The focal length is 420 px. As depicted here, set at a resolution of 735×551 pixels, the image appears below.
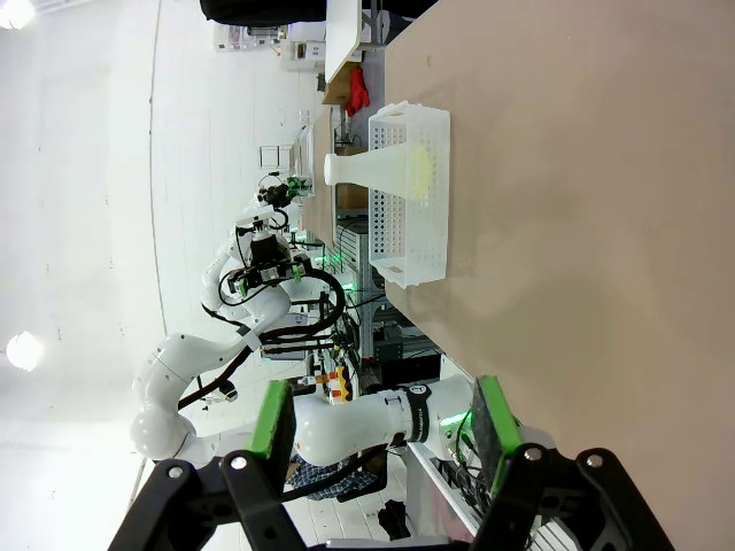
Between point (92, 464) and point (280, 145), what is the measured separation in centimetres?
388.6

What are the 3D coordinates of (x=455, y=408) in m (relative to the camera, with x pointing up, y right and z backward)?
(-0.261, 0.177, -0.826)

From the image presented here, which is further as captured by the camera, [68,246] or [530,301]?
[68,246]

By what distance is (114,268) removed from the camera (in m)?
3.962

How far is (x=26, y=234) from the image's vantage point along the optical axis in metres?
3.567

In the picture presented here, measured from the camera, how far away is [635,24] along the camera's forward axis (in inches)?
9.77

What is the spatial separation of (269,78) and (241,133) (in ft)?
2.213

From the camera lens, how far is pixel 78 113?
3493mm

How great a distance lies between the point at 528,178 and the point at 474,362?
0.280m

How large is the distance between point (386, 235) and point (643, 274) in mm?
570

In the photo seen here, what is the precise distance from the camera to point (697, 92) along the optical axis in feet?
0.693

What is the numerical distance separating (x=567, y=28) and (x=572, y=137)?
115 millimetres

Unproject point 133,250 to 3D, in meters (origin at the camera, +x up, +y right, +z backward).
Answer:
(0.336, -2.547, -3.997)

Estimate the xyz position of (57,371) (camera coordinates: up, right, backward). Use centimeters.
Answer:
(-107.5, -374.9, -393.9)

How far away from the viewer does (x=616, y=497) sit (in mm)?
76

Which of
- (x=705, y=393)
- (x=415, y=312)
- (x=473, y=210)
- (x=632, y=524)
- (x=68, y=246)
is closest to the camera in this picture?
(x=632, y=524)

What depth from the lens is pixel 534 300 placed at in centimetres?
44.6

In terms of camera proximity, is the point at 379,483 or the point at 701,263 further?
the point at 379,483

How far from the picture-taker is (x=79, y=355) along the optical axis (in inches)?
157.43

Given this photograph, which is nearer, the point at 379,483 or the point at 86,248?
the point at 379,483

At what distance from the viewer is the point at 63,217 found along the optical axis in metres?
3.678

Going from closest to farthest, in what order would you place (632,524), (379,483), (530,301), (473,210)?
(632,524) → (530,301) → (473,210) → (379,483)

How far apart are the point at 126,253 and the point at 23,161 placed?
175.9 centimetres
